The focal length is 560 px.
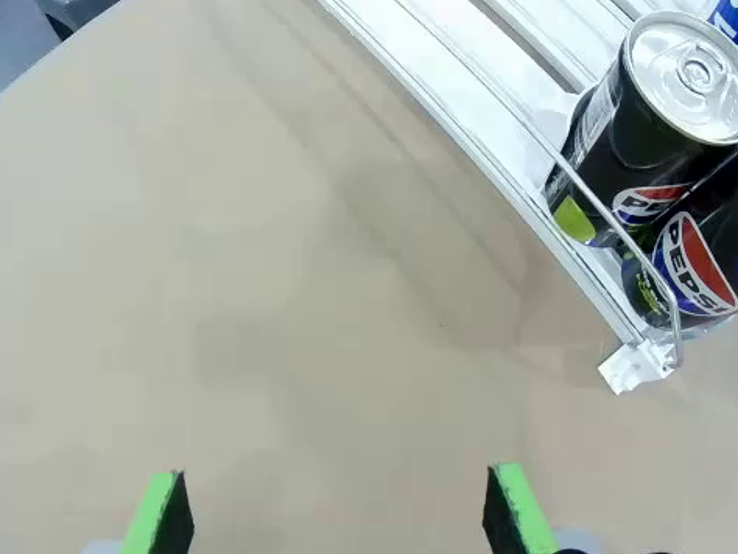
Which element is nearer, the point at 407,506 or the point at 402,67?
the point at 407,506

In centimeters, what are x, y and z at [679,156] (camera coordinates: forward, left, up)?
(15.8, -10.0, 3.9)

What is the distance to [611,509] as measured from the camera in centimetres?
24.0

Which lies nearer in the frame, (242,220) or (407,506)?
(407,506)

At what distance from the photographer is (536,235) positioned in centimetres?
27.2

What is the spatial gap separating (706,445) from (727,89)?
182mm

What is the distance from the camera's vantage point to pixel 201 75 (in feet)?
1.004

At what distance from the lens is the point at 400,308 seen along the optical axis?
10.56 inches

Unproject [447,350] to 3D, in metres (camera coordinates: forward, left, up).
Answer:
(0.262, -0.037, -0.035)

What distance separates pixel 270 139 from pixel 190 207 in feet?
0.185

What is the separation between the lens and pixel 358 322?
0.268 metres

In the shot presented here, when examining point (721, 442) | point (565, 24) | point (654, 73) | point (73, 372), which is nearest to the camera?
point (654, 73)

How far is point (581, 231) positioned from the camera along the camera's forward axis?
0.805ft

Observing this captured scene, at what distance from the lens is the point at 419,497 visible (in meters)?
0.248

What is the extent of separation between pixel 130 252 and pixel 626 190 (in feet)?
0.797

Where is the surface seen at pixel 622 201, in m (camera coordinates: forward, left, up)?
(0.199, -0.097, 0.029)

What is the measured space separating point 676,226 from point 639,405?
0.103 meters

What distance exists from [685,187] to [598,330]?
102 millimetres

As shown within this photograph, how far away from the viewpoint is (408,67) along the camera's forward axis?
28.8 cm

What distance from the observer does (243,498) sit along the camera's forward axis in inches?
9.91

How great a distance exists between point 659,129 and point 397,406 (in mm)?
167

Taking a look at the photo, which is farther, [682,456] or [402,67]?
[402,67]

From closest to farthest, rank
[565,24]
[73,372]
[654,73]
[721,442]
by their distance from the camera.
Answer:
1. [654,73]
2. [721,442]
3. [73,372]
4. [565,24]
